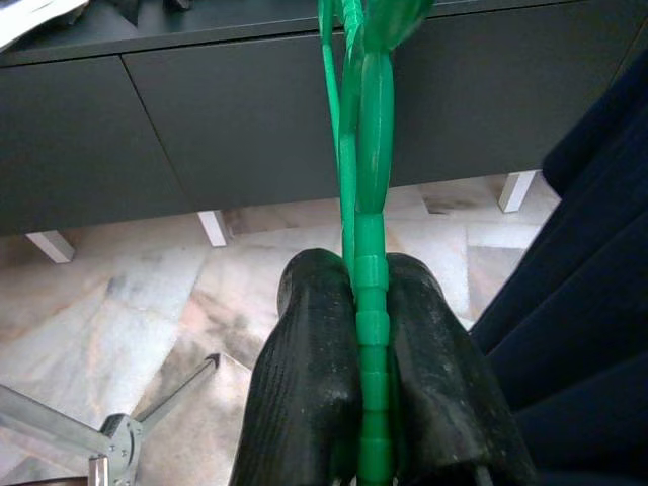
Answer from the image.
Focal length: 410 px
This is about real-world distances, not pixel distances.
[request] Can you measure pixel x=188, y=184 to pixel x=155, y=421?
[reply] ~15.5 in
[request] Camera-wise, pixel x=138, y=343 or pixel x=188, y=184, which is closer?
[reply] Pixel x=188, y=184
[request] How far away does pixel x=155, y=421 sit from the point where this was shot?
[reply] ~23.5 in
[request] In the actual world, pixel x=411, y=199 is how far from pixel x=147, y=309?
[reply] ~26.9 in
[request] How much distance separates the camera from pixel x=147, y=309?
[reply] ~35.8 in
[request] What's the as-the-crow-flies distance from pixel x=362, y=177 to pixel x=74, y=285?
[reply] ~42.0 in
